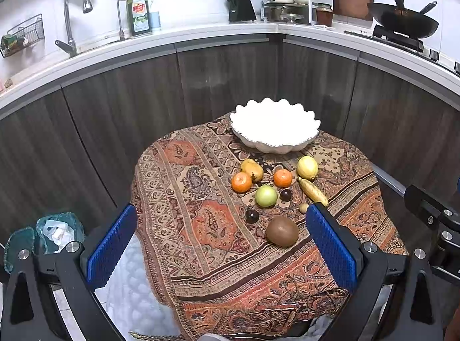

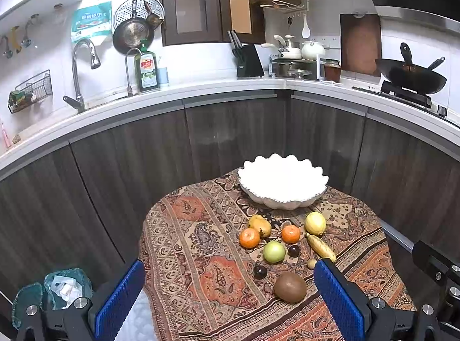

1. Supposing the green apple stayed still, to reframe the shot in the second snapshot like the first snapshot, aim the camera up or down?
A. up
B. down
B
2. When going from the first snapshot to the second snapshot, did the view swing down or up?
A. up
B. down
A
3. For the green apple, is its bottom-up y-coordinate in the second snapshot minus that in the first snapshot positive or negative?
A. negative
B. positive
A
